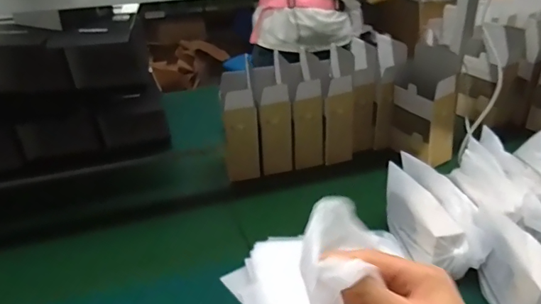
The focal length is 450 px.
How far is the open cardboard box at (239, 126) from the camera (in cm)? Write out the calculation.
Endpoints: (245, 56), (255, 177)
True span ≈ 25.7 cm
Span in pixels = √((255 − 245)² + (177 − 56)²) = 121 px
Depth = focal length × true span / span in pixels = 450 × 25.7 / 121 = 95.6 cm
